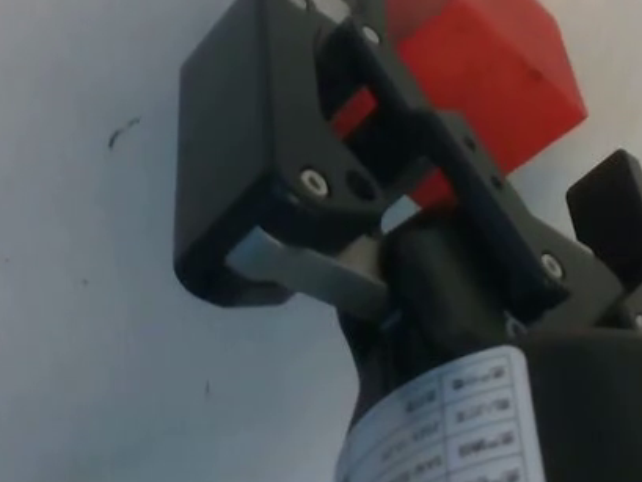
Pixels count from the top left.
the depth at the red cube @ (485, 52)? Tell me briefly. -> About 21.6 centimetres.
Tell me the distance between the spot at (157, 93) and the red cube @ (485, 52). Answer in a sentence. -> That's roughly 11.4 centimetres.
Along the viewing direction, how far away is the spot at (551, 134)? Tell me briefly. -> Looks like 23.2 centimetres.
